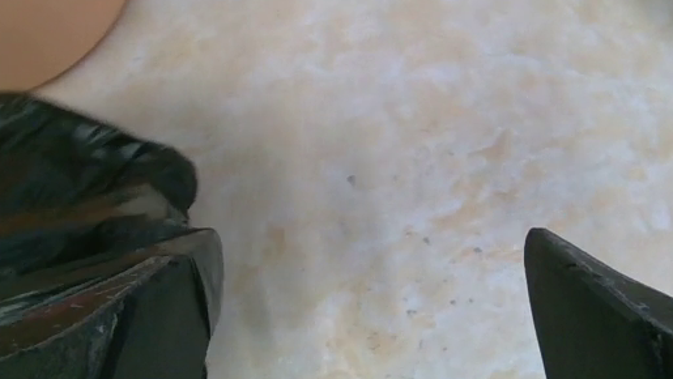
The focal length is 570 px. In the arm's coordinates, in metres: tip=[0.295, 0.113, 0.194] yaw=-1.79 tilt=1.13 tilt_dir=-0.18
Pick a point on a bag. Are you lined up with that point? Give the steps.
Bag: at (4, 173)
Where the gripper would land if lowered vertically: (403, 278)
Error right in the image ~ -0.144 m
Error up in the image ~ 0.032 m
Image right, in the arm's axes = (cos(yaw), sin(yaw)) = (cos(-1.79), sin(-1.79)) = (-0.217, -0.976)
Image up, in the arm's axes = (-sin(yaw), cos(yaw)) = (0.976, -0.217)
Move = error right * image right + error up * image up = -0.144 * (-0.217, -0.976) + 0.032 * (0.976, -0.217) = (0.062, 0.134) m
Goal = tip + move = (0.295, 0.113) + (0.062, 0.134) = (0.357, 0.247) m
Length of the move = sqrt(0.062**2 + 0.134**2) = 0.148 m
Lined up (within 0.02 m)? 0.148 >= 0.02, so no
